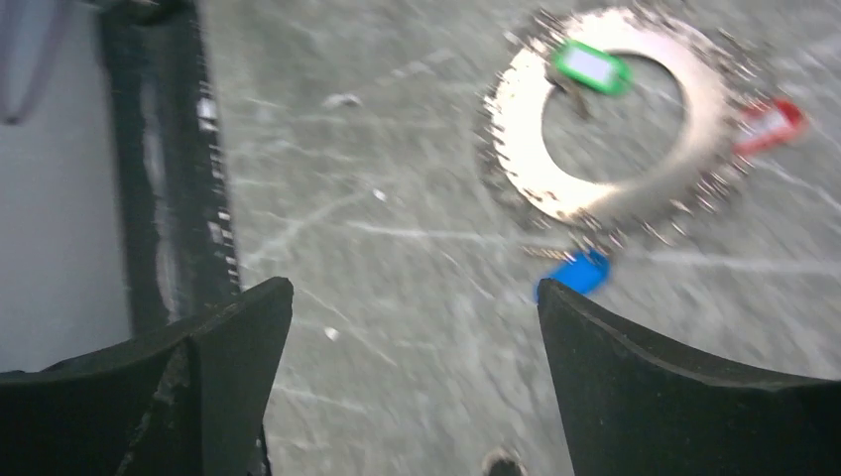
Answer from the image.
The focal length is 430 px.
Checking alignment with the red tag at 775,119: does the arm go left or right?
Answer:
Right.
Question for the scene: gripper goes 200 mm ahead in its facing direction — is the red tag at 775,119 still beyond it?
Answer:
No.
